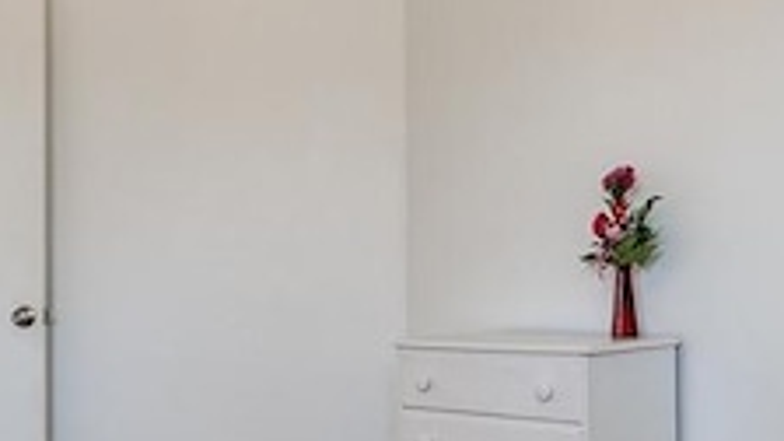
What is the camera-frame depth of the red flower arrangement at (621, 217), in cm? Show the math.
Edge pixels: (623, 164), (622, 269)
Physical size parallel to the image plane ≈ 26.7 cm
Apparent size = √((623 - 622)² + (269 - 164)²) = 105 px
Focal length ≈ 1310 px
Depth = focal length × physical size / apparent size = 1310 × 26.7 / 105 = 333.1 cm
